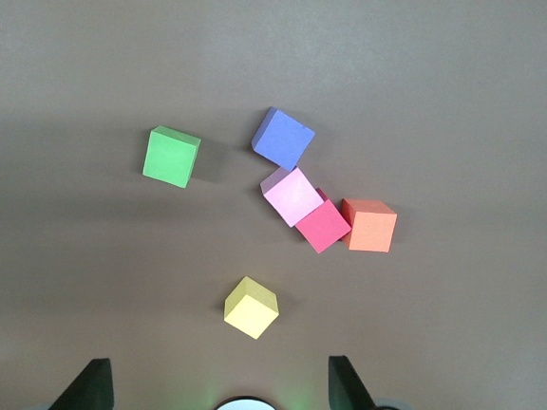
### If x runs from the photo's left edge rightward, is the pink block at pixel (291, 194)'s x minus the green block at pixel (172, 149)'s x positive?
Yes

### To avoid crossing, the arm entering from the image's left edge should take which object, the green block at pixel (172, 149) or the pink block at pixel (291, 194)?
The green block

### Suppose the orange block at pixel (370, 217) and a cup placed at the exact middle of the image trade positions. Which way does the orange block at pixel (370, 217) travel, left or right?
Left

### If the gripper and the orange block at pixel (370, 217) were listed in the camera's left-to-right order, would the orange block at pixel (370, 217) come last?
Yes

